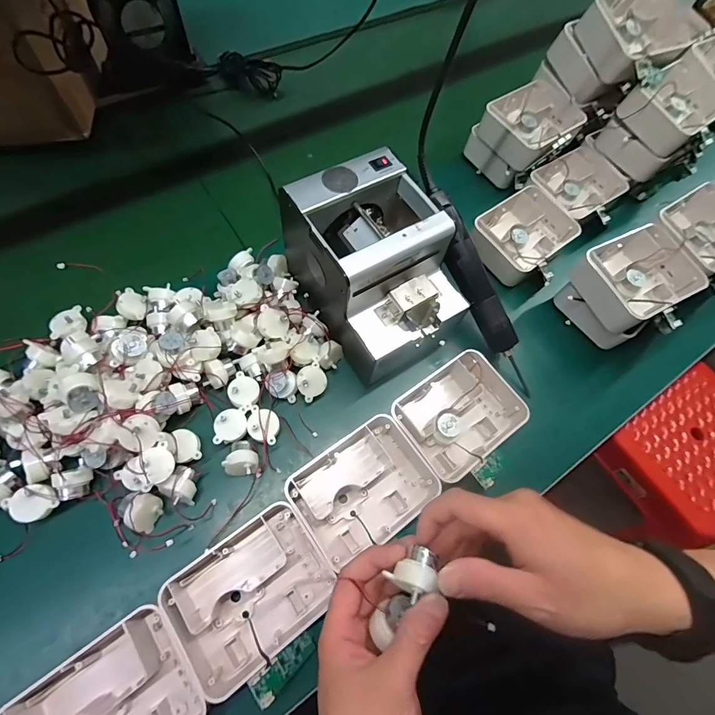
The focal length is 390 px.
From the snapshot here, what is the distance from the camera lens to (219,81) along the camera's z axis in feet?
2.246

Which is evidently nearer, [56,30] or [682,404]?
[56,30]

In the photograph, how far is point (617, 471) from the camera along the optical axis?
73.4 centimetres

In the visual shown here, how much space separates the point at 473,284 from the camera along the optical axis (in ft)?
1.448

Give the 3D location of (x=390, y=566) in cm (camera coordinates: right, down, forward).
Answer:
(2.3, 14.4, 26.7)

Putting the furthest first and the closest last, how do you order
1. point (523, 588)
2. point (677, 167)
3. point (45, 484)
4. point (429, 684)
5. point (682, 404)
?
1. point (682, 404)
2. point (677, 167)
3. point (429, 684)
4. point (45, 484)
5. point (523, 588)

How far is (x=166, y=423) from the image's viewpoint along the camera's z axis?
388mm

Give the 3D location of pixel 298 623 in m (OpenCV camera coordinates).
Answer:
(-0.051, 0.231, 0.336)

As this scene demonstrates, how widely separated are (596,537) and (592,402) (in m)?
0.278

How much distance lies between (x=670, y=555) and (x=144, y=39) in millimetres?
890

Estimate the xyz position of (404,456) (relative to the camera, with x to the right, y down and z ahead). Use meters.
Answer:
(0.050, 0.107, 0.415)

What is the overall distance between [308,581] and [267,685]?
80 mm

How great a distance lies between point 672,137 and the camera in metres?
0.496

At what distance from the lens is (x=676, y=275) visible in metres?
0.474

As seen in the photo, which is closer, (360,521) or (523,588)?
(523,588)

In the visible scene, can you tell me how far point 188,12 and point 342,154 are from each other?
493mm

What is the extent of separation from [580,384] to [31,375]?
0.612 m

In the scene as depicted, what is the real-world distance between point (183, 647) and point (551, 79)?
80.6 centimetres

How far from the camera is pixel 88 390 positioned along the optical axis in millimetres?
360

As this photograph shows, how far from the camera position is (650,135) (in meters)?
0.510

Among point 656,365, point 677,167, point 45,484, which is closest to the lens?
point 45,484

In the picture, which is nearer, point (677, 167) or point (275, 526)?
point (275, 526)

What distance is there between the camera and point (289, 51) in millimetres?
648
